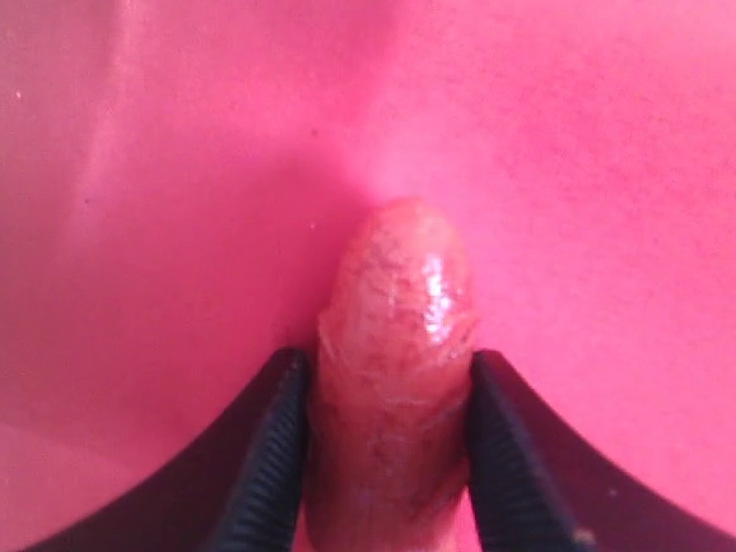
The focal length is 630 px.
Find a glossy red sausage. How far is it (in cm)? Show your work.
Location: (387, 476)
Edge pixels: (317, 372), (469, 381)
Span in the image = √((469 - 317)² + (381 - 372)²) = 152 px
True span ≈ 2.5 cm
Distance = focal length × true span / span in the image = 630 × 2.5 / 152 = 10.4 cm
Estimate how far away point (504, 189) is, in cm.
11.6
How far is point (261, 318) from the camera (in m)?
0.12
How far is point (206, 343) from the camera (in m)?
0.12
